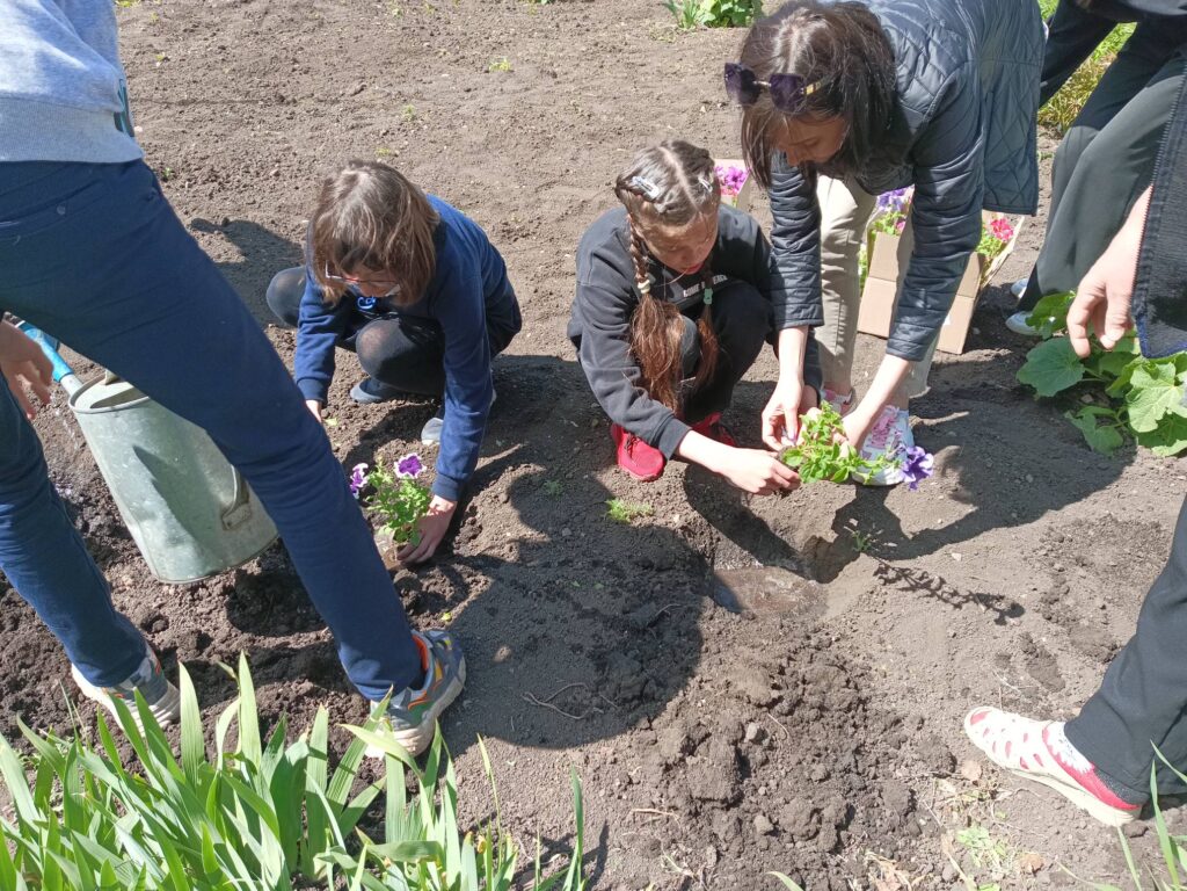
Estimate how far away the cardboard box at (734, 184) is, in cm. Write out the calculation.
Edge pixels: (731, 158), (738, 208)
Real span ~ 20.9 cm
Span in pixels = sqrt((738 - 731)**2 + (208 - 158)**2) = 50 px
Focal length ~ 890 px
Distance = focal length * real span / span in pixels = 890 * 20.9 / 50 = 372.0 cm
